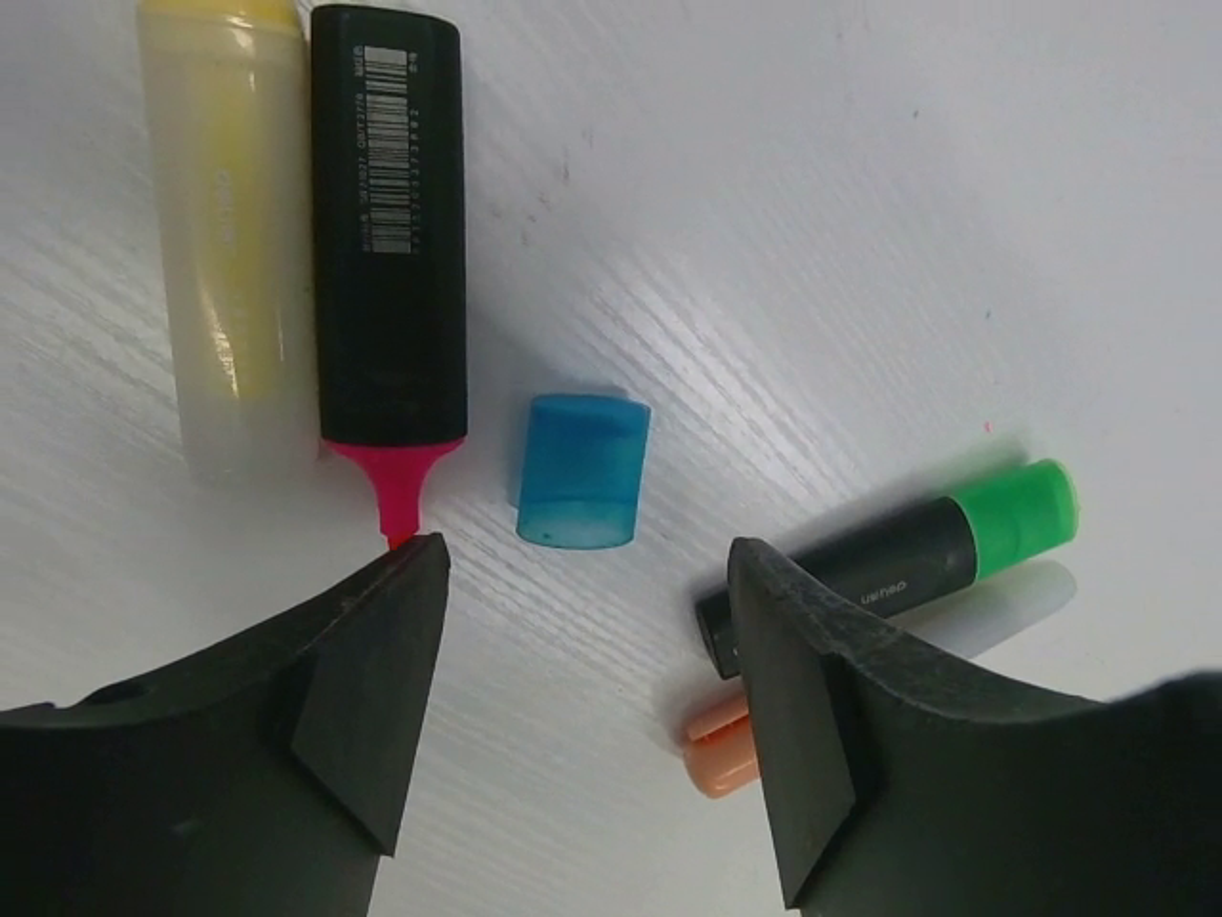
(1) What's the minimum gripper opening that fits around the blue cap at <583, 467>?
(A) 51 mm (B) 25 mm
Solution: B
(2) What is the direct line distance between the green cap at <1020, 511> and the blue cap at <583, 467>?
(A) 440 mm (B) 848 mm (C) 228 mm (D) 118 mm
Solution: D
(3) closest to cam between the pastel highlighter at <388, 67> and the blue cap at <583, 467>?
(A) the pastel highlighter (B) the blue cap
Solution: A
